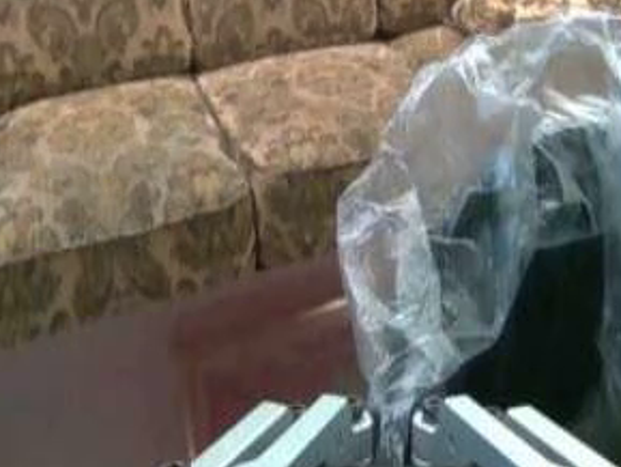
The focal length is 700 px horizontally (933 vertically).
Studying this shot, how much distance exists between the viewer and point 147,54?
175.2 centimetres

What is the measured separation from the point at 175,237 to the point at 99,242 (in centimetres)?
13.0

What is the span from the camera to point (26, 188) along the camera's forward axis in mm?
1311

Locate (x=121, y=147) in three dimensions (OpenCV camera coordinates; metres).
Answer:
(-0.377, -0.132, 1.411)

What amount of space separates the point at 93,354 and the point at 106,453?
0.148 meters

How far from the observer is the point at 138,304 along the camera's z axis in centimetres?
129.7

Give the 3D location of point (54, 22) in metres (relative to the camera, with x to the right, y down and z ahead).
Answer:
(-0.610, -0.380, 1.670)

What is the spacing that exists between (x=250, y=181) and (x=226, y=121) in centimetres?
21.5

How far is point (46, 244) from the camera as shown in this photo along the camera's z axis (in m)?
1.229

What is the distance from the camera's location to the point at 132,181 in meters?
1.314

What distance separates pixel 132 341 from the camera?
2.885 feet

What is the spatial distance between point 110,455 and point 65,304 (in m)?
0.565

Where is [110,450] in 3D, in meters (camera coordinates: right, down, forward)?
(-0.204, 0.165, 0.741)

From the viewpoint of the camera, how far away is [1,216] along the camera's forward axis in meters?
1.256

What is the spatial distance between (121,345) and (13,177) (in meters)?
0.613

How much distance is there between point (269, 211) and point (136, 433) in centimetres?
62.8

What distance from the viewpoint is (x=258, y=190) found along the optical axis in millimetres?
1342

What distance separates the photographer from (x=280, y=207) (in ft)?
4.432
